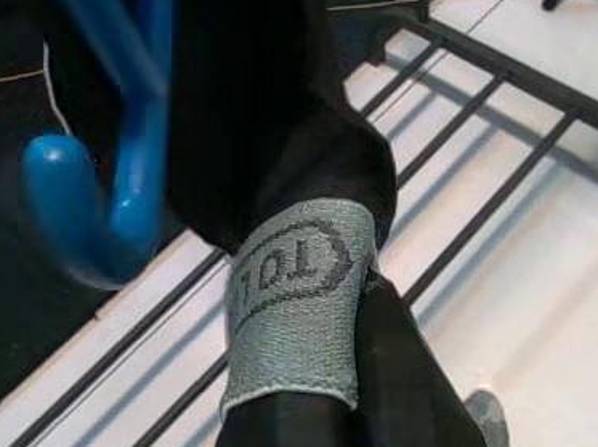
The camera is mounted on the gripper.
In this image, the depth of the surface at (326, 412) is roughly 2.6 inches.
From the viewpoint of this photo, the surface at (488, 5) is 41.1 inches away.
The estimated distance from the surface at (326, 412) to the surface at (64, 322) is 33.5 inches.
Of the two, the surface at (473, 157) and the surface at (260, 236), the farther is the surface at (473, 157).
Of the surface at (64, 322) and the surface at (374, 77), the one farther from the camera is the surface at (374, 77).
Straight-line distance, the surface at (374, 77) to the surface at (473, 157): 8.1 inches.
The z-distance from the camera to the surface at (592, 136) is 35.3 inches.
